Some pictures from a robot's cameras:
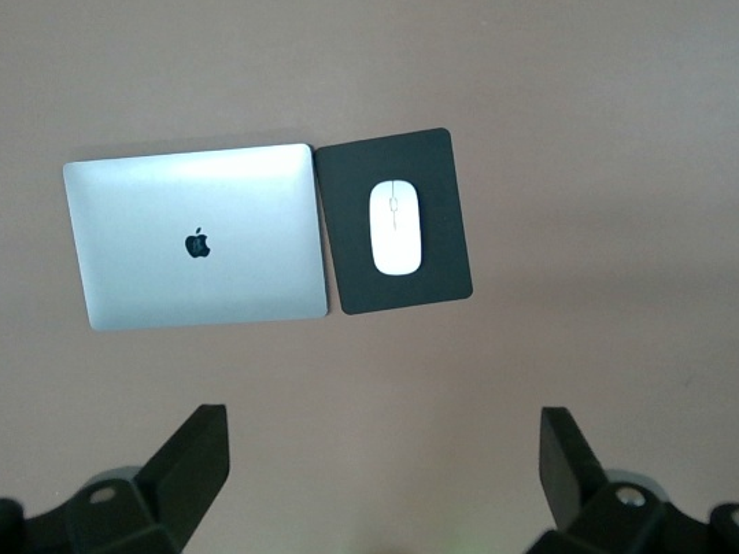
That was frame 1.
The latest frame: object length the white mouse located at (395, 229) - 111 millimeters
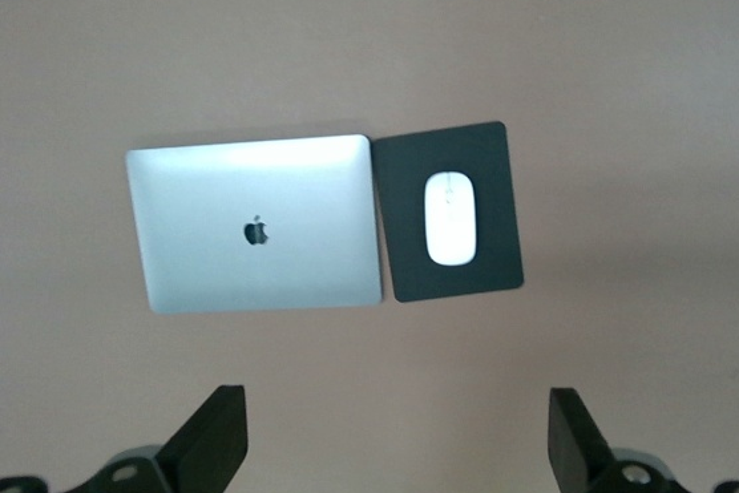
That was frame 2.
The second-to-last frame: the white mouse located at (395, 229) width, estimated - 58 millimeters
